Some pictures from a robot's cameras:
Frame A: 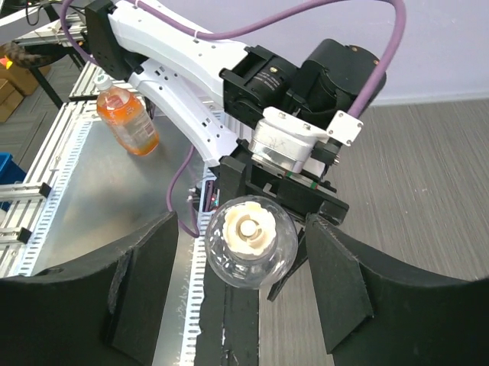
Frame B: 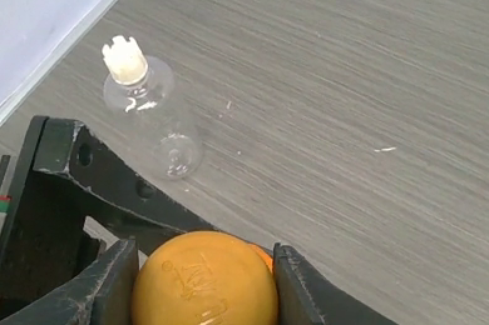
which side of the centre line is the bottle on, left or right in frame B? left
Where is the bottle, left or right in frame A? left
